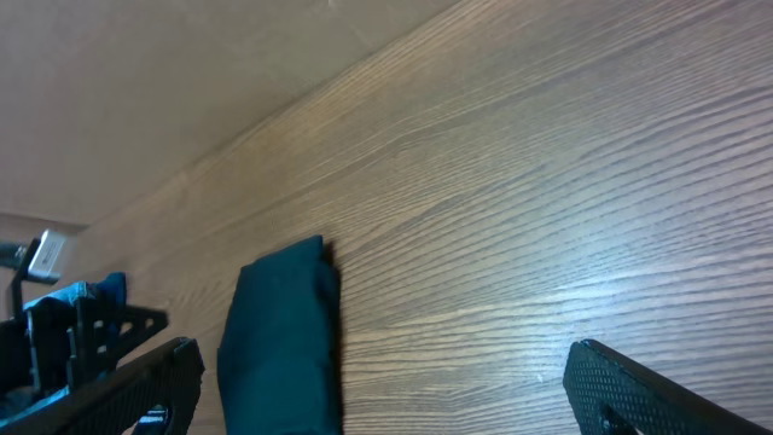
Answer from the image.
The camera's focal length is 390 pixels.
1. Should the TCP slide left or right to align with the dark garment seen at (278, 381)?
left
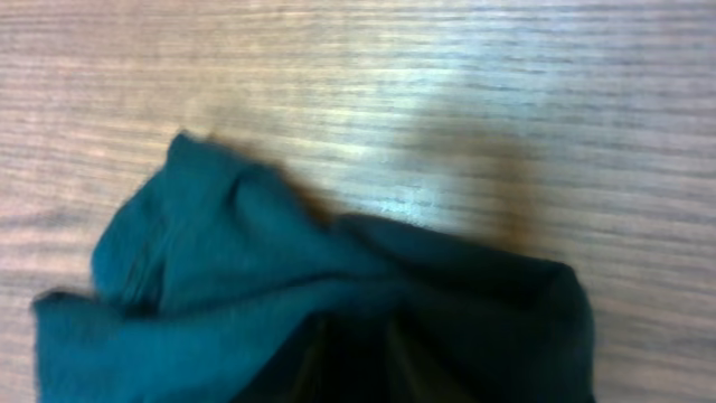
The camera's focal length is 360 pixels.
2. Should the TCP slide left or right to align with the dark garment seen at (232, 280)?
left
